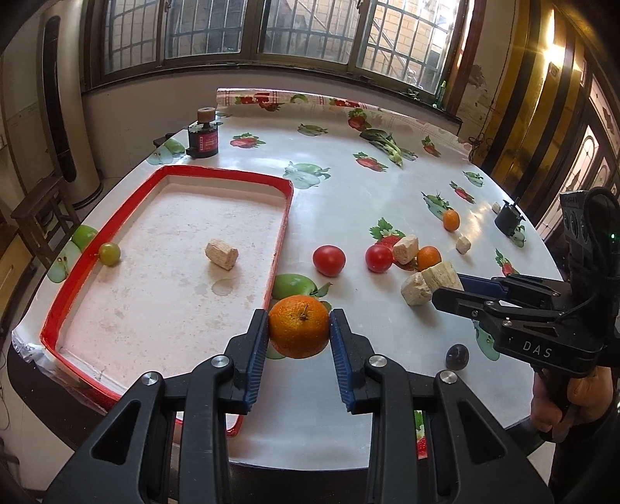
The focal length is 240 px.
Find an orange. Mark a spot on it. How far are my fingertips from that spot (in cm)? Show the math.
Where the fingertips would meet: at (297, 316), depth ≈ 13.1 cm
Orange: at (299, 325), depth ≈ 11.2 cm
Forward = object depth - fingertip depth = 11.2 - 13.1 = -1.9 cm
Right of the fingertips ≈ 0.1 cm
Down from the fingertips ≈ 0.0 cm
Total distance = √(forward² + right² + down²) = √((-1.9)² + 0.1² + 0.0²) = 1.9 cm
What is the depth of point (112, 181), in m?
1.54
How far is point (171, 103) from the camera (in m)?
1.19
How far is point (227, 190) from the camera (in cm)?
32.6
